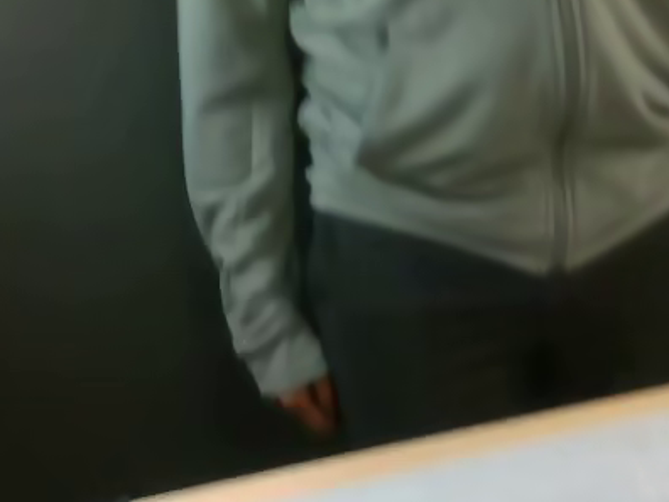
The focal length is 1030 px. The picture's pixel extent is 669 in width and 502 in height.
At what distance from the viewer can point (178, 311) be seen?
3.712ft

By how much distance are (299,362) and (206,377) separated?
19.9 cm

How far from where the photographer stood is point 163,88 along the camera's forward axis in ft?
3.420

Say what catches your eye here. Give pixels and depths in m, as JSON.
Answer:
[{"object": "person", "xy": [500, 85], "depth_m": 0.763}]

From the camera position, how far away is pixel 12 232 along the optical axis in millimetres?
1086

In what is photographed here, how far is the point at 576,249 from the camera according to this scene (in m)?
0.868

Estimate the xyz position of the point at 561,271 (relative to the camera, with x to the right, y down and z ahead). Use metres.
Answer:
(0.196, 0.017, 0.879)

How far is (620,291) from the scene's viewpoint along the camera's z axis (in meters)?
0.913

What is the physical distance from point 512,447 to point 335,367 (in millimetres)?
300

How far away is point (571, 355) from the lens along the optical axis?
3.075 feet

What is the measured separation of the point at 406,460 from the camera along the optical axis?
2.394ft

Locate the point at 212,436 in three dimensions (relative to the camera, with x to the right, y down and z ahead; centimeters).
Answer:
(-13.9, 21.2, 118.0)

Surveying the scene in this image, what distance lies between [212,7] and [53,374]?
49.7cm

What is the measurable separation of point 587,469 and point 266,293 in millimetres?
378

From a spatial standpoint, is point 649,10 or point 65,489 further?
point 65,489

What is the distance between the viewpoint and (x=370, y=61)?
793mm

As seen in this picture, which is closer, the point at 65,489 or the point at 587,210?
the point at 587,210
